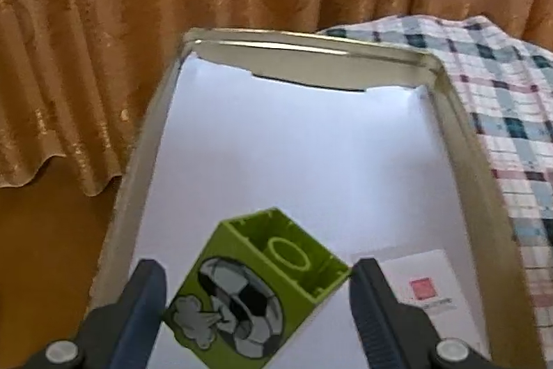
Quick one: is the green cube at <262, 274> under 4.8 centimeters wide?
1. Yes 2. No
1
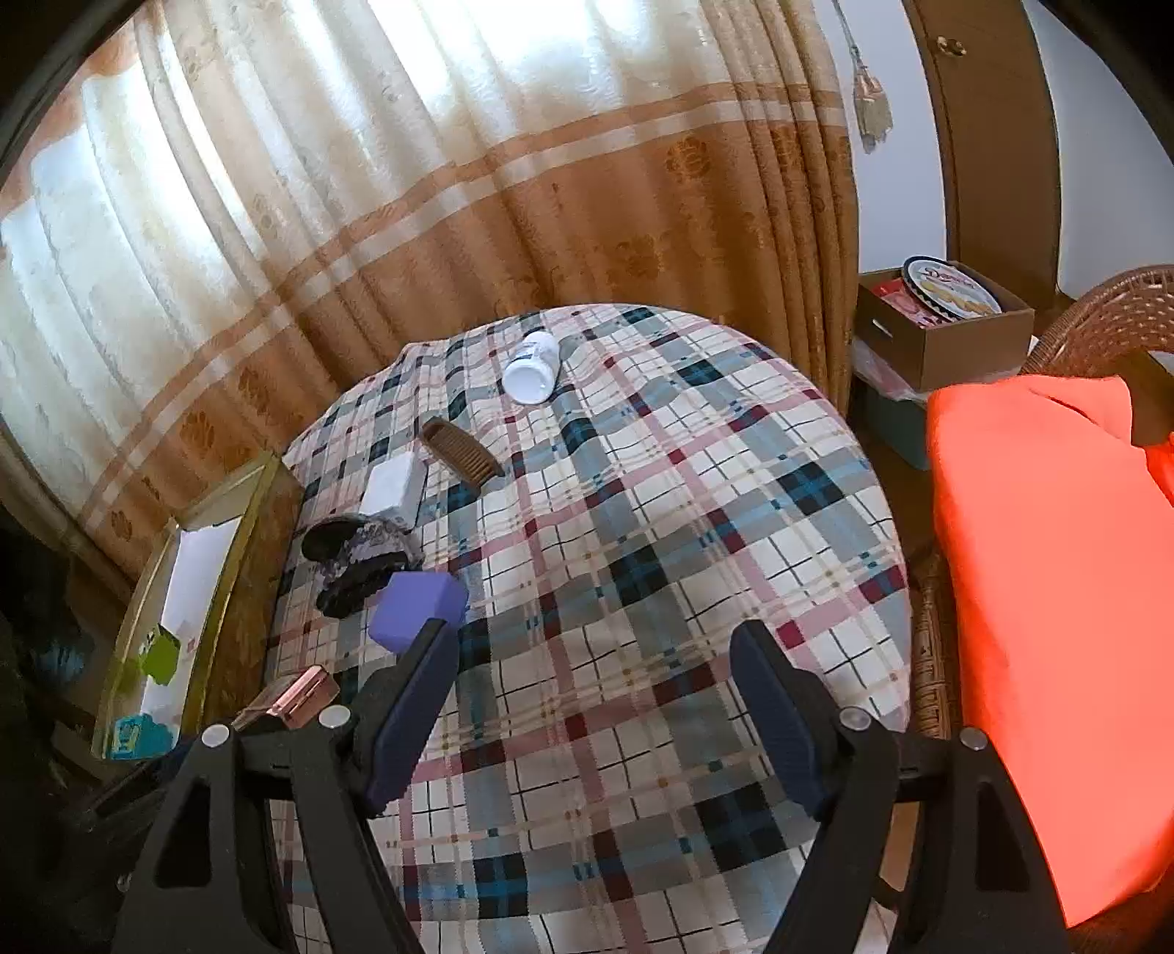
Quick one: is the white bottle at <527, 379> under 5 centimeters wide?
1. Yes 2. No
1
